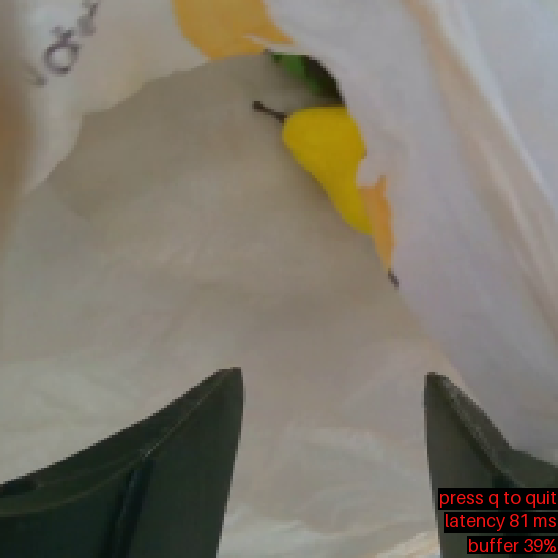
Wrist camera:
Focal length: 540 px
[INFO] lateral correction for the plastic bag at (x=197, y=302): left
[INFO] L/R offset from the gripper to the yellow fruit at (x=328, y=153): left: 0.7 centimetres
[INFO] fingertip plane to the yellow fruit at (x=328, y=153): 15.0 centimetres
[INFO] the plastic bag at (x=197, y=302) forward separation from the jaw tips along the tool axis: 11.2 centimetres
